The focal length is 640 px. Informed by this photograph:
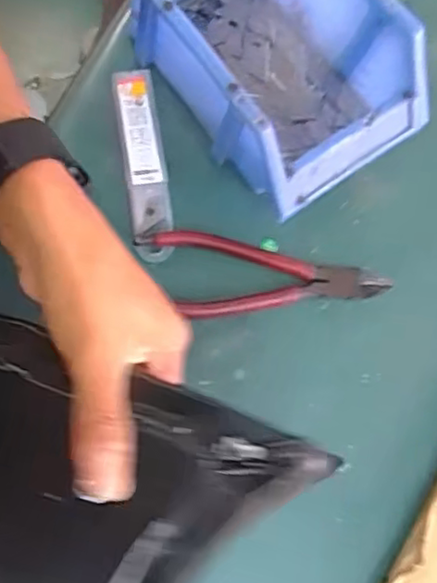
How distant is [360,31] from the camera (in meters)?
0.41

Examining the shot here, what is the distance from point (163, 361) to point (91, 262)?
6.0 centimetres

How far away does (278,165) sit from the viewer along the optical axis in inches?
14.49

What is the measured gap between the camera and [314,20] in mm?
435

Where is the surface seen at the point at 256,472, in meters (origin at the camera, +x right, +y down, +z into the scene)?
(0.013, 0.069, 0.259)

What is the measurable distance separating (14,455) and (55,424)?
2.6cm

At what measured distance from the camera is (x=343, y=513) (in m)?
0.39

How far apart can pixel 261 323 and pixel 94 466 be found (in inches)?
6.58

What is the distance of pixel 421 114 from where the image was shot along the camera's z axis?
0.41 meters

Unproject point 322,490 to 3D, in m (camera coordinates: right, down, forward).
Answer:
(0.055, 0.111, 0.388)

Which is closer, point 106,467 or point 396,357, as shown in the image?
point 106,467

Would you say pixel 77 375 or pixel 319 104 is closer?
pixel 77 375

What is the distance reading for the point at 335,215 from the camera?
424 mm

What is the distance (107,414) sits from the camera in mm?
261

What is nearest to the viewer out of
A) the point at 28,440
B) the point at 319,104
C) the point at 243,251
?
the point at 28,440

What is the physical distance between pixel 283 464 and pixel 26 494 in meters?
0.14

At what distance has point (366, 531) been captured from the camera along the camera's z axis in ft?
1.26

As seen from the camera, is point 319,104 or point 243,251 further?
point 319,104

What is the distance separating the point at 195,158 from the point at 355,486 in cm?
22.2

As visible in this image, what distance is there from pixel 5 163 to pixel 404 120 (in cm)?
25.1

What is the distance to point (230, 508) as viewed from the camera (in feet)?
0.84

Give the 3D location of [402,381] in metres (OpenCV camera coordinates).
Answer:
(0.104, 0.051, 0.408)

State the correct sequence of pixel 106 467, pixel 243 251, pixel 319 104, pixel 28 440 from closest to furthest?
pixel 106 467
pixel 28 440
pixel 243 251
pixel 319 104
